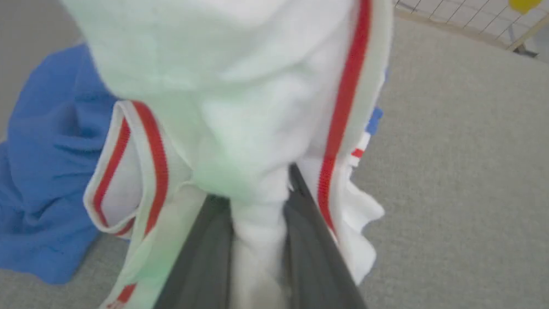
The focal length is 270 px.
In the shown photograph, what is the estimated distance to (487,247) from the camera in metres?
0.165

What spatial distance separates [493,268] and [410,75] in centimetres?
13.8

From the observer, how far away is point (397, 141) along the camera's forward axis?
0.608 ft

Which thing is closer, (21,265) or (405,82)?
(21,265)

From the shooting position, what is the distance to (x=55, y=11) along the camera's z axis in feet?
2.043

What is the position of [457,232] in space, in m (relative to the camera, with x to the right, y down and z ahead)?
(0.107, 0.045, 0.166)

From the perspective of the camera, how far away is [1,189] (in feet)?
0.392

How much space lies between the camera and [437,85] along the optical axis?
0.214 meters

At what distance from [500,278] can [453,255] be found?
1.13 inches

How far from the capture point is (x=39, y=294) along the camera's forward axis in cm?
12.9

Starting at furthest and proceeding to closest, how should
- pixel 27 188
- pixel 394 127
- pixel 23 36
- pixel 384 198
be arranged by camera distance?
pixel 23 36
pixel 394 127
pixel 384 198
pixel 27 188

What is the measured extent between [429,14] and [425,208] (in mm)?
748

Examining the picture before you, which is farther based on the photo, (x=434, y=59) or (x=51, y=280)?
(x=434, y=59)

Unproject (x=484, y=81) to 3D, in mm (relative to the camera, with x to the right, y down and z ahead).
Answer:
(171, -59, 226)

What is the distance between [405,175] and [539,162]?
0.351ft

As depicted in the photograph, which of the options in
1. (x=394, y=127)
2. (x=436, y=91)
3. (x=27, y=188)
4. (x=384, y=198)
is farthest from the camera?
(x=436, y=91)

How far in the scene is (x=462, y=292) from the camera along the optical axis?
0.153 m

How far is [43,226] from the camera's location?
122mm

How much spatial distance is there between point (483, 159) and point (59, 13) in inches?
36.07

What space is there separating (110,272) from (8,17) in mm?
873

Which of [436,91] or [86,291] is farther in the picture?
[436,91]

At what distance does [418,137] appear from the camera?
0.189 meters

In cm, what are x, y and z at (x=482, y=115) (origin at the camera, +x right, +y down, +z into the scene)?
(15.4, -2.9, 20.7)
